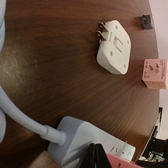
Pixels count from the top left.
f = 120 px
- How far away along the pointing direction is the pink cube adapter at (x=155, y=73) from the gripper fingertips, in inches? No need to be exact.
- Approximately 7 inches.
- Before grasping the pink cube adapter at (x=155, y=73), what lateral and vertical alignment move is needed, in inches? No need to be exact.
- Right by 5 inches, then up by 1 inch.
